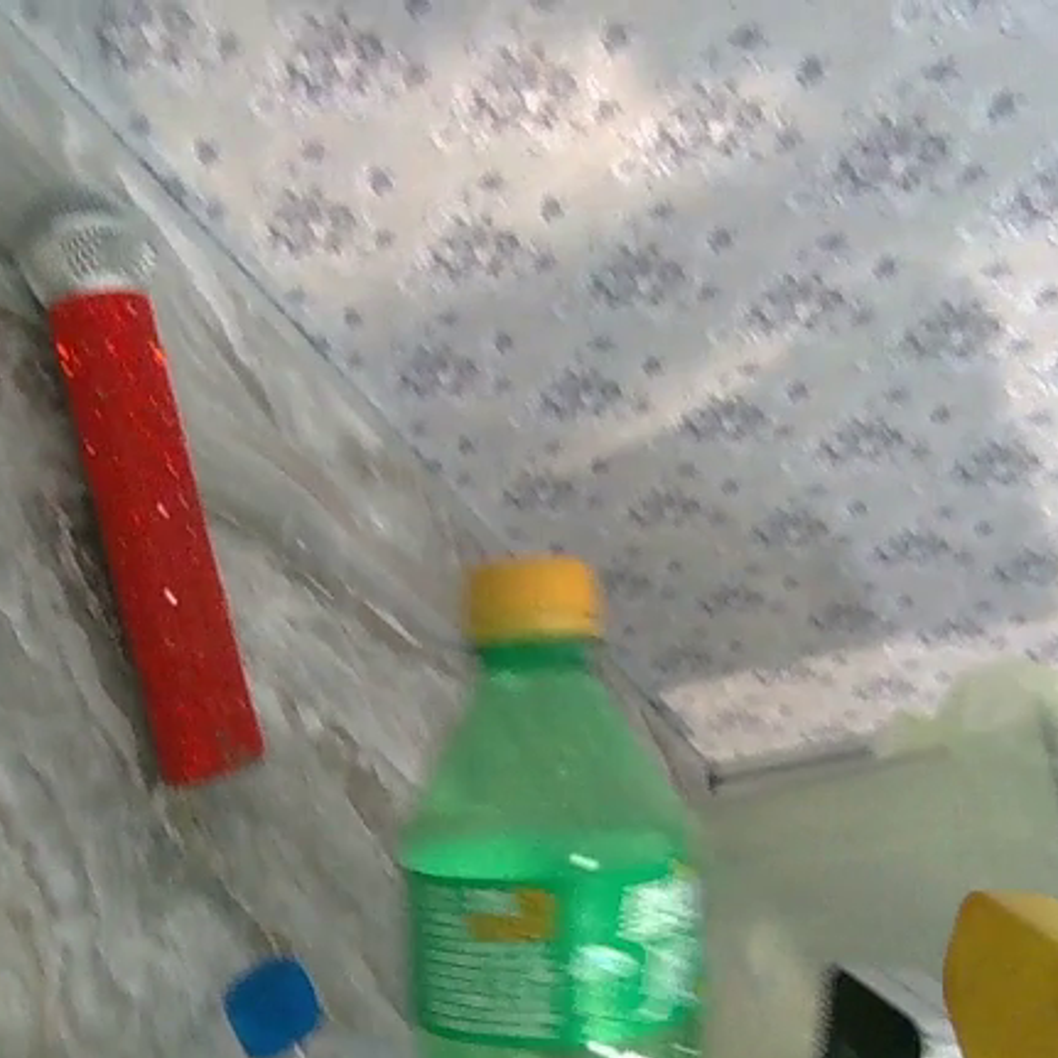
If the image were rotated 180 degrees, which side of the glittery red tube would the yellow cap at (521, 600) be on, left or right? left
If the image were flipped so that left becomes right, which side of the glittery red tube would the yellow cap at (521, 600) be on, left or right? left
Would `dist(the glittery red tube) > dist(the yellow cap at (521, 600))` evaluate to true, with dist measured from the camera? yes
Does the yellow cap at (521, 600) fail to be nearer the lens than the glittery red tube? no
